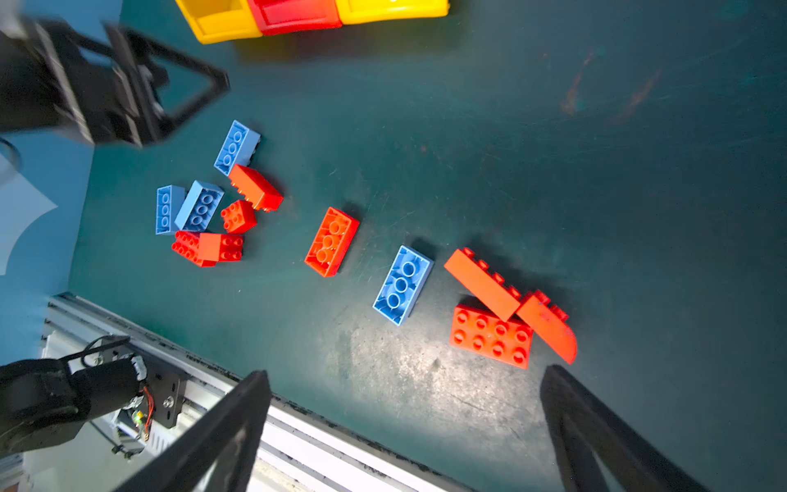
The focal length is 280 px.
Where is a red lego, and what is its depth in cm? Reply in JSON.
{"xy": [337, 229], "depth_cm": 30.0}
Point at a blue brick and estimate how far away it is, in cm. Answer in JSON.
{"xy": [411, 267], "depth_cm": 26.8}
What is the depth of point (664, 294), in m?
0.210
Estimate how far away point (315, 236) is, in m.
0.326
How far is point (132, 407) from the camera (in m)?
0.382
